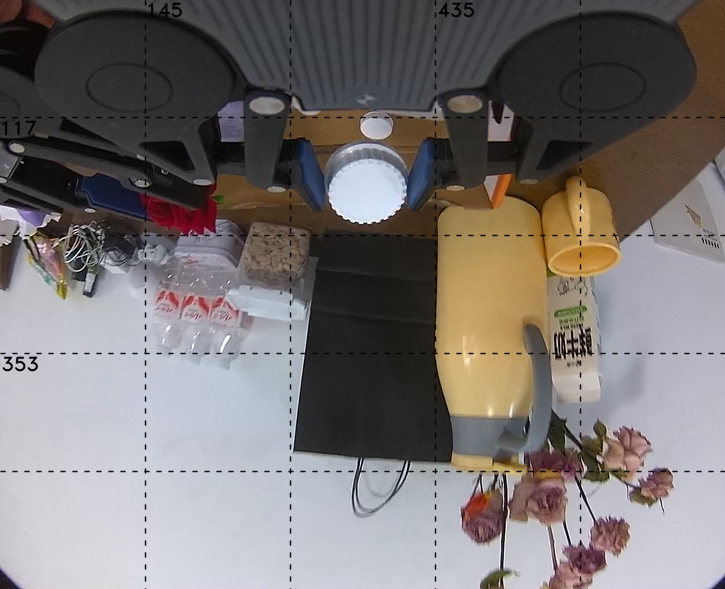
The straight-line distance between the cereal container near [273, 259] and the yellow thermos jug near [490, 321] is 12.3 inches.
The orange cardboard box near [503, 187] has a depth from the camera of 9.8 inches.
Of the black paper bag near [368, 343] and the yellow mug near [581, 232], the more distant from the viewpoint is the black paper bag.
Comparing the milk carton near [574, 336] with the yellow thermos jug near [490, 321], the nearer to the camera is the yellow thermos jug.
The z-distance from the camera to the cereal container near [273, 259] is 19.0 inches.
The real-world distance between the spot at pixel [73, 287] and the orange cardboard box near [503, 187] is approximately 36.1 inches.
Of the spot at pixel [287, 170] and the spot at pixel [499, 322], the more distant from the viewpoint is the spot at pixel [499, 322].
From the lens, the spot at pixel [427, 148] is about 3.8 inches away.
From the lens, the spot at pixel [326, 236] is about 20.1 inches away.
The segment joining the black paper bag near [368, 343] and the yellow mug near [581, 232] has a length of 12.2 inches.
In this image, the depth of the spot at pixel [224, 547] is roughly 17.7 inches.
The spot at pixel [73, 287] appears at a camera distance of 24.1 inches.
